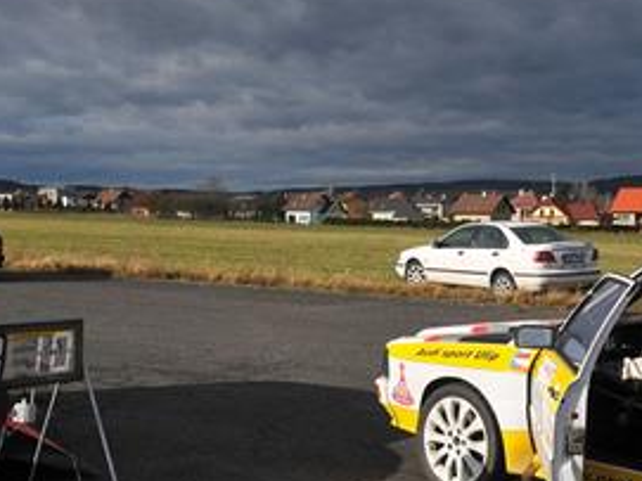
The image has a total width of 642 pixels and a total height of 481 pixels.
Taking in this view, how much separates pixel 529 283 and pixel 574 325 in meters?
13.3

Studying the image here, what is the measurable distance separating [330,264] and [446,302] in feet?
51.7

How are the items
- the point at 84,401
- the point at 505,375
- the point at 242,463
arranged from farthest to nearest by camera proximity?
the point at 84,401 > the point at 242,463 > the point at 505,375

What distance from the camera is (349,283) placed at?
20.2 metres

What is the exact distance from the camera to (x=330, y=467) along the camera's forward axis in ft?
20.8

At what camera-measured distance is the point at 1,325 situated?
4604 mm

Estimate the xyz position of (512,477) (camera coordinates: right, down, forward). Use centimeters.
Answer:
(111, 139, 561)

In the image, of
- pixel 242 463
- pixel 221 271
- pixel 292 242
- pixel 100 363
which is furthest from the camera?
pixel 292 242

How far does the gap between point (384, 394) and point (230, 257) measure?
32.9m

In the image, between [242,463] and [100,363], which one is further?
[100,363]

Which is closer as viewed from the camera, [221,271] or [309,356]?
[309,356]

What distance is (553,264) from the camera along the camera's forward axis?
18289mm

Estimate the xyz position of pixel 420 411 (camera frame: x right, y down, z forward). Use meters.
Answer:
(0.61, 1.04, 5.96)

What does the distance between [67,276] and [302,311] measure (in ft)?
32.4

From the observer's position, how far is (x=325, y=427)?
7.51 metres

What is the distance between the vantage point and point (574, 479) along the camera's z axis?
4.45 meters

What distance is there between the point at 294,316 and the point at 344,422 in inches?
301

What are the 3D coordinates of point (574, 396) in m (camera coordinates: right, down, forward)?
(1.19, 0.74, 4.50)

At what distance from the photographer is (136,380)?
31.5ft

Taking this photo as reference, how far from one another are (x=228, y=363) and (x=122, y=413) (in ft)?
8.19

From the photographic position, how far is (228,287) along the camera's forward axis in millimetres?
21013

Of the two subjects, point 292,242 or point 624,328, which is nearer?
point 624,328

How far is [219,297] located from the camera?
61.1ft
